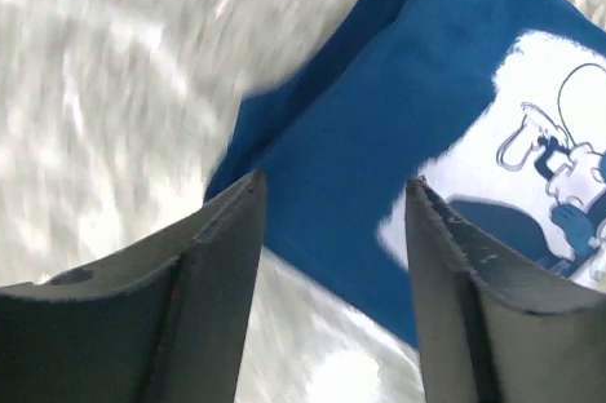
In this wrist-cam shot, is the blue cloth at (377, 109) on the left or the right side of the fingers? Right.
If we only count the gripper's forward direction, how far is the blue cloth at (377, 109) from the fingertips? Use mm. 98 mm.
